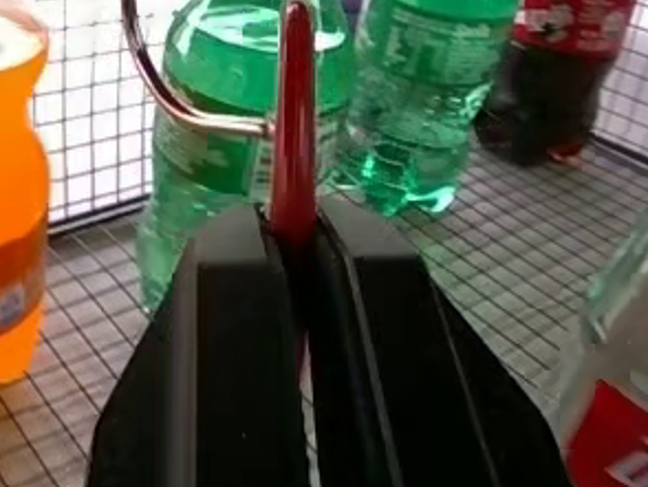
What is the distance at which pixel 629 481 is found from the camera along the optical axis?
0.167 meters

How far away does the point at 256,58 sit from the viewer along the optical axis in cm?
25.5

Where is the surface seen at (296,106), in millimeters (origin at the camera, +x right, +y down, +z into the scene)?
(-3, -13, 85)

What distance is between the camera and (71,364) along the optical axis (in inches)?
11.52

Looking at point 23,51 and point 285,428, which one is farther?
point 23,51

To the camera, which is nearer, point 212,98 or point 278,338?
point 278,338

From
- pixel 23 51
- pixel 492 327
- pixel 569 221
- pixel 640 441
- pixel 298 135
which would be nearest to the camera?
pixel 298 135

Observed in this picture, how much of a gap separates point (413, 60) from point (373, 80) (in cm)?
2.2

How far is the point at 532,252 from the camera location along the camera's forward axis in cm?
40.3

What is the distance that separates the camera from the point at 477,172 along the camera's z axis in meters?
0.459

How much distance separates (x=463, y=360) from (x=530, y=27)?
0.392 metres

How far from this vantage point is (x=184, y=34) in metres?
0.275

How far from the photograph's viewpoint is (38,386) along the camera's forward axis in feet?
0.922

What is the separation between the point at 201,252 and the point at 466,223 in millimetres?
341

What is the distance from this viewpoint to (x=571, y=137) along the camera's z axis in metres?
0.471

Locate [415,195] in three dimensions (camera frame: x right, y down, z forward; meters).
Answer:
(0.040, -0.022, 0.399)

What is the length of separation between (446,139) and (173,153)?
15.0 centimetres

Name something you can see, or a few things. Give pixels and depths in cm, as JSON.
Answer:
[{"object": "opener", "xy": [296, 113], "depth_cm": 8.5}]
